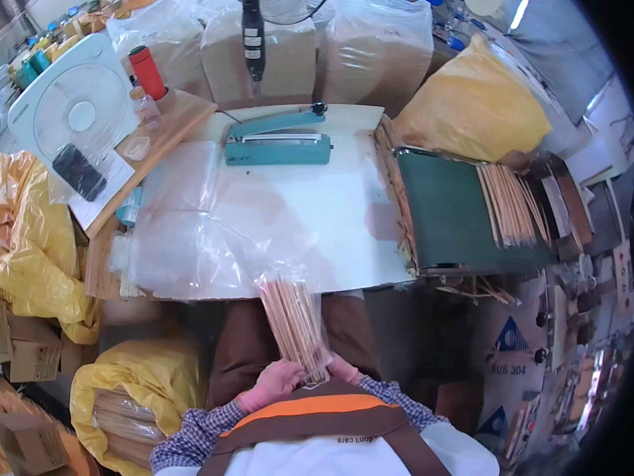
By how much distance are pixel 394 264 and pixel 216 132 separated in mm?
654

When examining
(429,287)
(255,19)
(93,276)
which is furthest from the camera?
(429,287)

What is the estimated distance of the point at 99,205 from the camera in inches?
17.16

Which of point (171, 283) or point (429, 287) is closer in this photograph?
point (171, 283)

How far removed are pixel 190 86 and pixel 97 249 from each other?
0.90 m

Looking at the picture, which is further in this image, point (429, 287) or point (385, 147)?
point (429, 287)

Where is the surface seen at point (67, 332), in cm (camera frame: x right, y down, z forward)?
(-88.2, 36.8, 48.2)

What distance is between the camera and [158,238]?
54.5 cm

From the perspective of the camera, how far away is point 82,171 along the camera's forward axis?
365mm

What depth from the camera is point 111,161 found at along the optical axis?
475 mm

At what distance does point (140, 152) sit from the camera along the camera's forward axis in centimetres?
48.4

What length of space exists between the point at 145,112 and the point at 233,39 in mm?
501

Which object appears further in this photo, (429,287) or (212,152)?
(429,287)

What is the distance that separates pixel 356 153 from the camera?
2.478 ft

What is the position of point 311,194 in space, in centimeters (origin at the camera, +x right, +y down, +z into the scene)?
(-1.5, -12.4, 68.6)

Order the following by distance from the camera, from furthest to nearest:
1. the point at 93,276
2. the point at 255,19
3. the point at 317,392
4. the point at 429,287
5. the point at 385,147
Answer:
1. the point at 429,287
2. the point at 385,147
3. the point at 255,19
4. the point at 93,276
5. the point at 317,392

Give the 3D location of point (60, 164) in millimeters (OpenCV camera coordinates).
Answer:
(-585, -174, 308)

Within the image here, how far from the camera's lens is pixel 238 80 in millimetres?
886

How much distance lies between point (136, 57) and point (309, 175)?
62.2 centimetres

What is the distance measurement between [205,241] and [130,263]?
0.787 ft

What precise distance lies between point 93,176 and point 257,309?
0.53 metres

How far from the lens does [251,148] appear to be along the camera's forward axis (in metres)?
0.65

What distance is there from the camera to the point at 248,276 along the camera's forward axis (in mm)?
556
